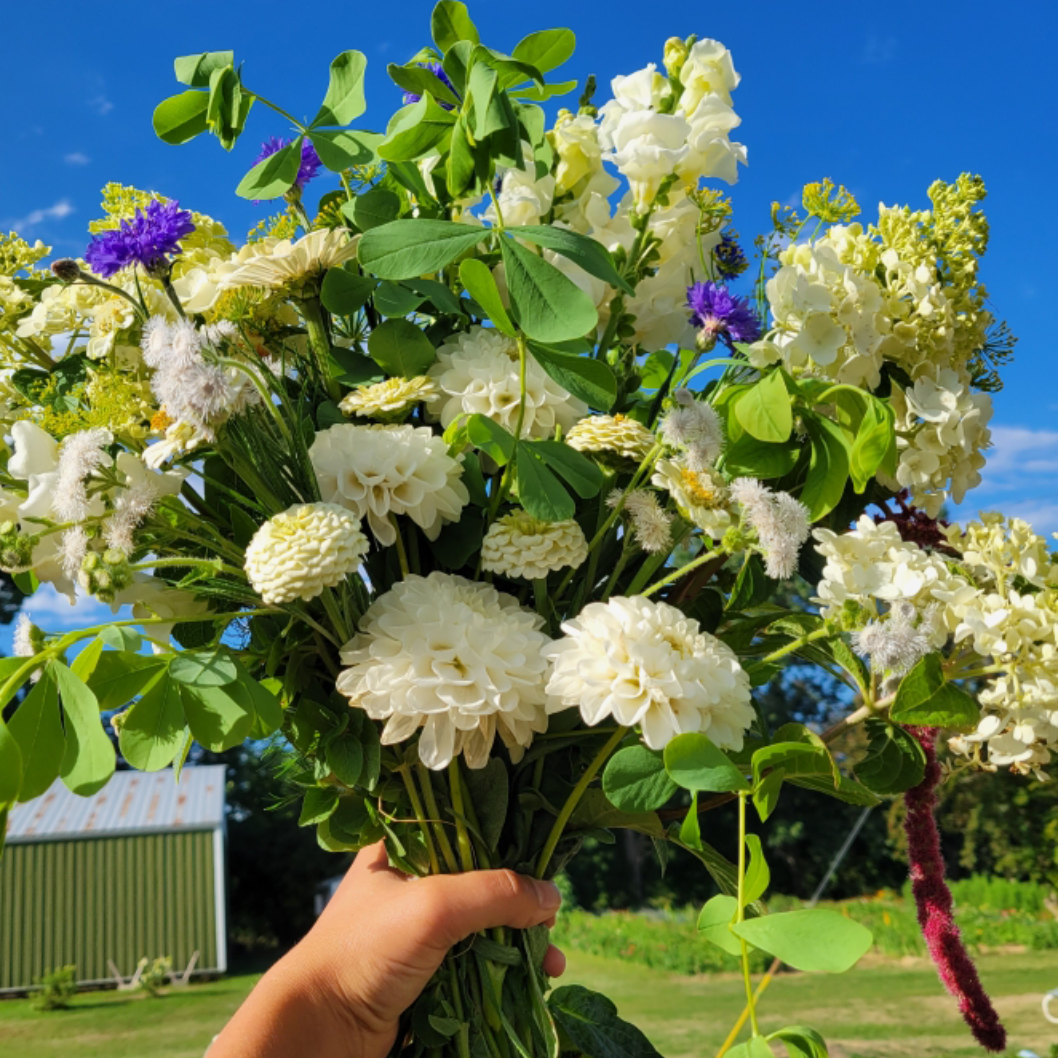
distance from the red amaranth tassel located at (942, 902) to the green stem located at (577, 796) is roughly 195 mm
The real width of the white pompon dahlia located at (449, 668) is roughly 92 mm.
The true width of the red amaranth tassel located at (942, 902) is 18 mm.
